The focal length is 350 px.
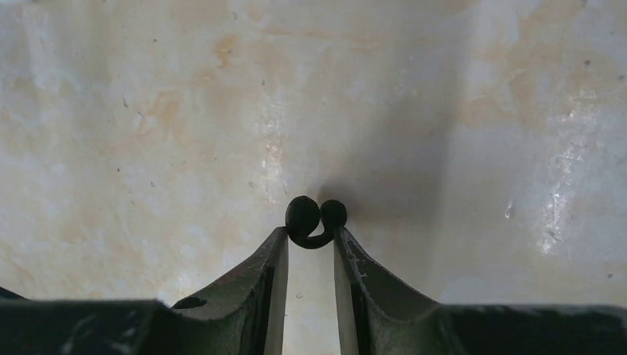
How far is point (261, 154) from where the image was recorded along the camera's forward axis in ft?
0.541

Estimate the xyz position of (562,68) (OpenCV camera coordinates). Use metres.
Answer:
(0.081, -0.035, 0.111)

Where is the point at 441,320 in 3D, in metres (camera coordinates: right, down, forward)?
(0.013, 0.015, 0.036)

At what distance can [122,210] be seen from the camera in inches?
8.47

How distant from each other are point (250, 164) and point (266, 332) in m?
0.097

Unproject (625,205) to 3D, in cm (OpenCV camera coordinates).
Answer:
(10.5, 0.9, 11.3)

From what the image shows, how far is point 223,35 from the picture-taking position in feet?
0.514

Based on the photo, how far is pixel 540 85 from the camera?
0.115 meters

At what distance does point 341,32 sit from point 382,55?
18 millimetres

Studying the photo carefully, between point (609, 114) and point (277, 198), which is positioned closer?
point (609, 114)

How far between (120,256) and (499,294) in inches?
8.68

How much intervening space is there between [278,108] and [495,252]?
0.107m

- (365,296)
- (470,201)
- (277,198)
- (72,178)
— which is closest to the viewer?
(365,296)

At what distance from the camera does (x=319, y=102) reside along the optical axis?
147 mm

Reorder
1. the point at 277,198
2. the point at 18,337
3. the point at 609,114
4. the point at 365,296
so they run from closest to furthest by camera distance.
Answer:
the point at 18,337, the point at 365,296, the point at 609,114, the point at 277,198

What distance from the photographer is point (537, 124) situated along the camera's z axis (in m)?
0.118

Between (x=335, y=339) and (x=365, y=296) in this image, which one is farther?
(x=335, y=339)

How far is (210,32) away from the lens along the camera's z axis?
159 millimetres

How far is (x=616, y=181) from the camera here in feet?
0.369

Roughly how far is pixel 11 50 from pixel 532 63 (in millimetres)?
280

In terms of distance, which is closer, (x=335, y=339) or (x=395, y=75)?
(x=395, y=75)

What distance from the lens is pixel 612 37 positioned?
0.104 metres

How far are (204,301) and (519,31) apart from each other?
12.4 cm
